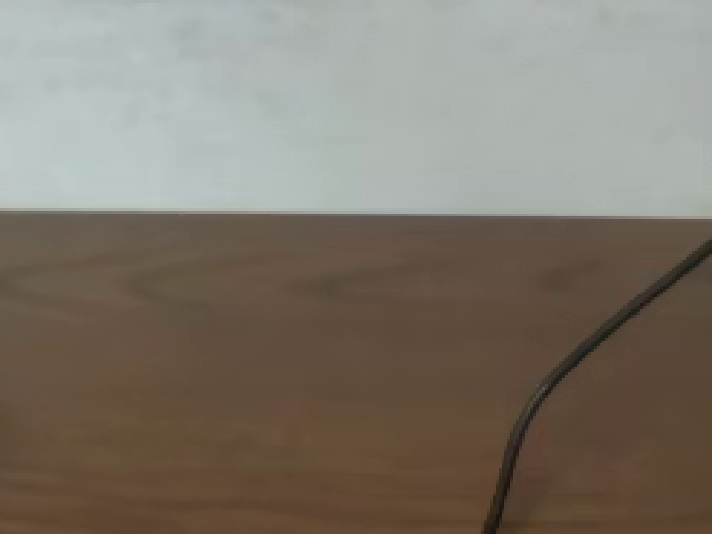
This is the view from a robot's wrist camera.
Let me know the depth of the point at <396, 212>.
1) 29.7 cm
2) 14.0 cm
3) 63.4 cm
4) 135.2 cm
3

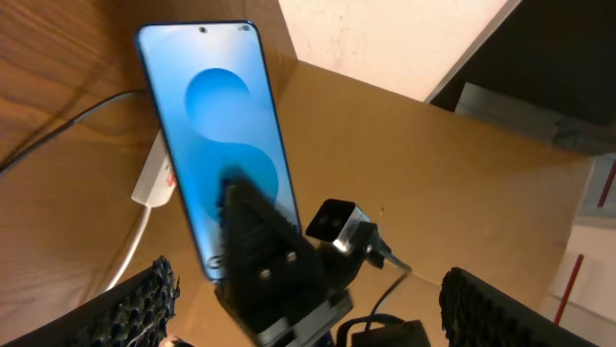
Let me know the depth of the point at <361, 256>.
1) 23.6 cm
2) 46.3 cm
1

